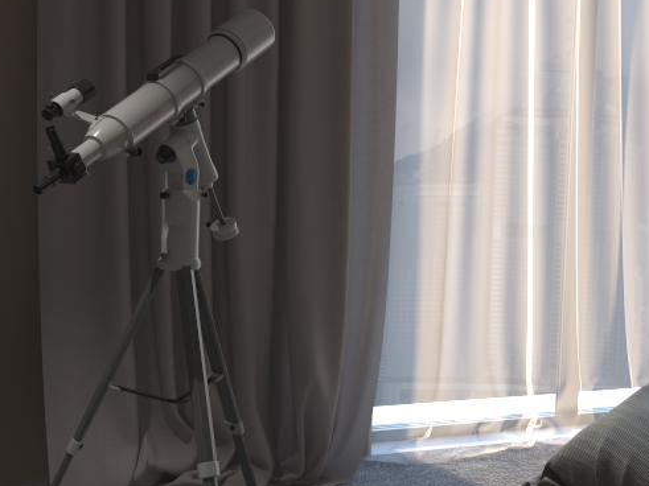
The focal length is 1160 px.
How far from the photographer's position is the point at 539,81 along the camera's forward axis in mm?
4040

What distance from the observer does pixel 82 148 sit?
275cm

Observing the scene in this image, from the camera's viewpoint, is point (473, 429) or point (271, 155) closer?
point (271, 155)

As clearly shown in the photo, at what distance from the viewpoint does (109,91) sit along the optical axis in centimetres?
352

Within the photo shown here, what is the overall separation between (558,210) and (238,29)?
1443 millimetres

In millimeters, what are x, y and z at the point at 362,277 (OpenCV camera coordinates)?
(122, 111, 3758)

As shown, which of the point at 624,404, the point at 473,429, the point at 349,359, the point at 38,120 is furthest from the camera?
the point at 473,429

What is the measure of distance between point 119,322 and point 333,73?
0.97 meters

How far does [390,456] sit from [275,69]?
51.8 inches

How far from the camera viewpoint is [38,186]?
2.67m

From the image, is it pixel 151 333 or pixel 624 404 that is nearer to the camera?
pixel 624 404

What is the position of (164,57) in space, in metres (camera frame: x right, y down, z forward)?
(-0.45, -0.54, 3.53)

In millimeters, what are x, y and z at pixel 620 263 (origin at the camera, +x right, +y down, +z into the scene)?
(1052, 78, 4096)

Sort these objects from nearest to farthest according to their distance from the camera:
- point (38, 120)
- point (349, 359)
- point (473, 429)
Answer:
1. point (38, 120)
2. point (349, 359)
3. point (473, 429)

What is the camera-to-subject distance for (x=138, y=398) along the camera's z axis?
365 cm

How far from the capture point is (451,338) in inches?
160

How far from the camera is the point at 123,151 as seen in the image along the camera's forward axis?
282cm

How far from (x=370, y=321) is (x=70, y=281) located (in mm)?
892

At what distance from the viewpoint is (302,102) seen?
362 cm

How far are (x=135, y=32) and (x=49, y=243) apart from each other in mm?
661

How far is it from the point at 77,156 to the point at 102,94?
2.83 feet

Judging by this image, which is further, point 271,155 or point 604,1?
point 604,1

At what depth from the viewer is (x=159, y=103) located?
288 cm
